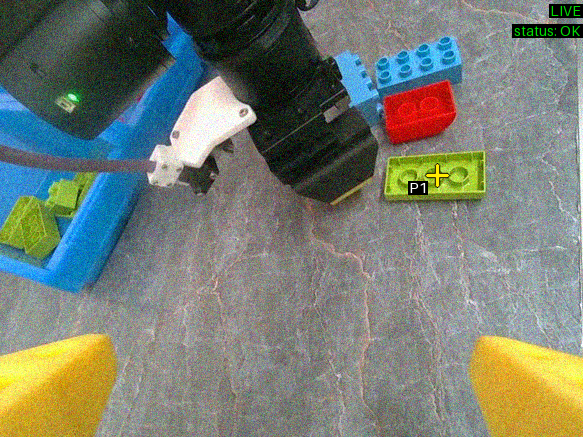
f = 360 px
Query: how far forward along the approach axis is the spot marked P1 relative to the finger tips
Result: Approx. 17.0 cm.
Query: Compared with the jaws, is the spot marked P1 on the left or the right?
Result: Right.
